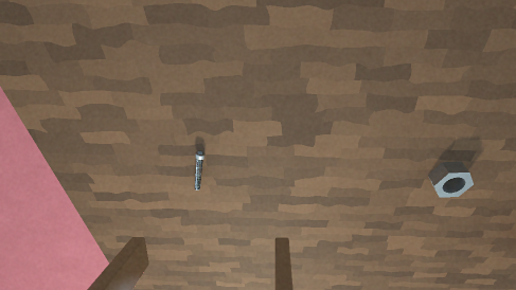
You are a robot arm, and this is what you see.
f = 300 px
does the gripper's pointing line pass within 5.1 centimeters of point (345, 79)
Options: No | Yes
No
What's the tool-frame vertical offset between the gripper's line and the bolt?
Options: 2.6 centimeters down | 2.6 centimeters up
2.6 centimeters up
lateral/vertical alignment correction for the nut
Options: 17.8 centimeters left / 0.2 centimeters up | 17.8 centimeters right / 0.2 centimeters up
17.8 centimeters right / 0.2 centimeters up
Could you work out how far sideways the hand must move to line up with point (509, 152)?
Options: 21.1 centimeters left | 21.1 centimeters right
21.1 centimeters right
